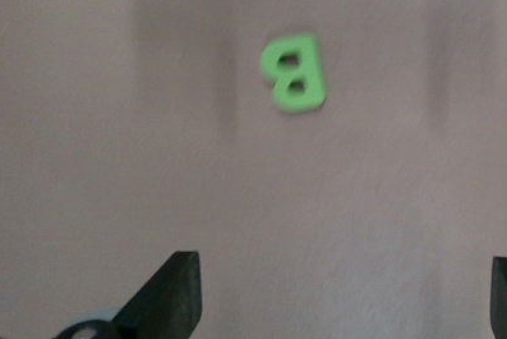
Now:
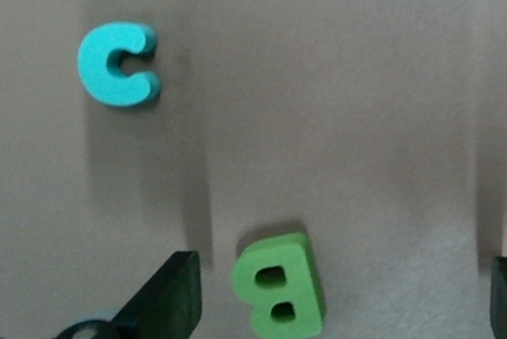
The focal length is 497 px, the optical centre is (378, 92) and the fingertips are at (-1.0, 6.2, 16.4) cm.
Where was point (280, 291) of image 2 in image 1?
[295, 71]
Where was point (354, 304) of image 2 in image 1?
[347, 89]
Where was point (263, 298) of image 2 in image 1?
[283, 77]
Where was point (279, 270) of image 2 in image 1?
[294, 58]
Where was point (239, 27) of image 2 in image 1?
out of view
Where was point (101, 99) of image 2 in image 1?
out of view
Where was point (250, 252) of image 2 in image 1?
[276, 41]
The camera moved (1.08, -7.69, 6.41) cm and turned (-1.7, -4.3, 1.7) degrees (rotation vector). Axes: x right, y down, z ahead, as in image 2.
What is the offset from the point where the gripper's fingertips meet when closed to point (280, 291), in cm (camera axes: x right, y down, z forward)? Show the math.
Same point in image 1: (295, 71)
Lens distortion: small
Corrected for the turn = (295, 71) rotated by (1.7, 4.3, -1.7) degrees = (332, 58)
Disparity in y = 58 - 291 = -233 px
Pixels from centre = 58 - 92 = -34 px
Depth = (focal length × move down - pixels from centre × move ahead) / disparity = (497 × (-7.69) - (-34) × 6.41) / (-233) = (-3821.93 - (-217.94)) / (-233) = -3603.99 / (-233) = 15.5 cm
Right of the camera = (x - centre x) × depth / focal length = (280 - 378) × 15.5 / 497 = -3.1 cm
Down from the camera = (y - centre y) × depth / focal length = (291 - 92) × 15.5 / 497 = 6.2 cm
From the fingertips = (right, down, depth) - fingertips = (-3.1, 6.2, 15.5) - (-1.0, 6.2, 16.4) = (-2.1, 0.0, -0.9) cm
Between the fingers? maybe
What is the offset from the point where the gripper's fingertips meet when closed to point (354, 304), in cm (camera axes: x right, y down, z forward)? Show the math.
Same point in image 1: (347, 89)
Lens distortion: small
Corrected for the turn = (347, 89) rotated by (1.7, 4.3, -1.7) degrees = (384, 75)
Disparity in y = 75 - 304 = -229 px
Pixels from centre = 75 - 92 = -17 px
Depth = (focal length × move down - pixels from centre × move ahead) / disparity = (497 × (-7.69) - (-17) × 6.41) / (-229) = (-3821.93 - (-108.97)) / (-229) = -3712.96 / (-229) = 16.2 cm
Right of the camera = (x - centre x) × depth / focal length = (354 - 378) × 16.2 / 497 = -0.8 cm
Down from the camera = (y - centre y) × depth / focal length = (304 - 92) × 16.2 / 497 = 6.9 cm
From the fingertips = (right, down, depth) - fingertips = (-0.8, 6.9, 16.2) - (-1.0, 6.2, 16.4) = (0.2, 0.7, -0.2) cm
Between the fingers? yes
